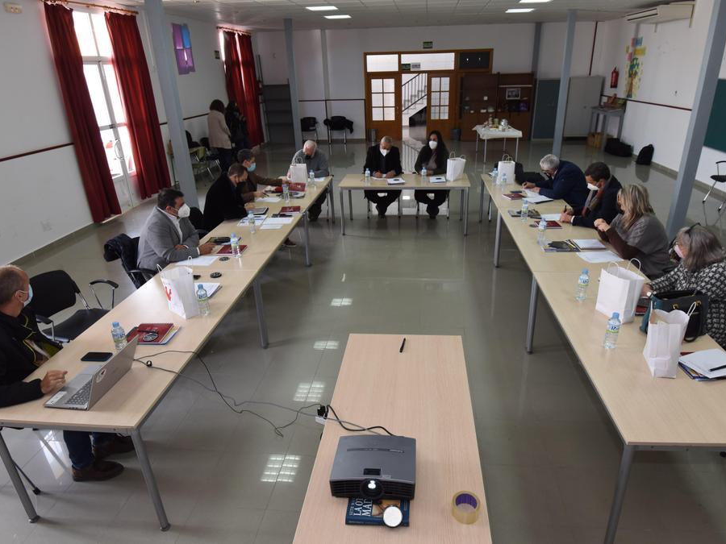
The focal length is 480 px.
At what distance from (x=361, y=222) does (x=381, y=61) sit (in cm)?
878

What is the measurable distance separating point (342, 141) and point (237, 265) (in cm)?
1176

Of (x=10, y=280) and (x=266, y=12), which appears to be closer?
(x=10, y=280)

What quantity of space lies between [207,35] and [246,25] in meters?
0.98

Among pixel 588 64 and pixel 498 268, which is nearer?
pixel 498 268

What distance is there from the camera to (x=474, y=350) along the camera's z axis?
3965 mm

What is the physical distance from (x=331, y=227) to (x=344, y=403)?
16.3 ft

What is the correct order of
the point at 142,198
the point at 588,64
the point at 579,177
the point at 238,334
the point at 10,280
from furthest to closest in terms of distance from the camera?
the point at 588,64
the point at 142,198
the point at 579,177
the point at 238,334
the point at 10,280

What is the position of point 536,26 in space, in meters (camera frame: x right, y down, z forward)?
(4.77, -6.73, 13.08)

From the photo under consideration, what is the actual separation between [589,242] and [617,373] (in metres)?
1.90

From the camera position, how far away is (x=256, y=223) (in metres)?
4.91

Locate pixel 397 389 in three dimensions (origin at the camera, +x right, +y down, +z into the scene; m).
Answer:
(0.17, 0.58, 2.36)

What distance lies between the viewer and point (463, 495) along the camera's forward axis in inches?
68.3

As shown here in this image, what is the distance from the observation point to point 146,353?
8.91 ft

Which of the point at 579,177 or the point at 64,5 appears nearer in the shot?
the point at 579,177

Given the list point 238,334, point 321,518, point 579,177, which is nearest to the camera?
point 321,518

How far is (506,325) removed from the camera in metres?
4.31

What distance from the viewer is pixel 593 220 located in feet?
14.4

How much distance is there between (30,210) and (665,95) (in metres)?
11.5

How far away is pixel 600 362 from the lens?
2471 mm

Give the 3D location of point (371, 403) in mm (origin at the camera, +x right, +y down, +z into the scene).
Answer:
(42, 619, 2275)

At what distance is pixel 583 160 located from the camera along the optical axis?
11.1 metres

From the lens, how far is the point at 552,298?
3.16 meters
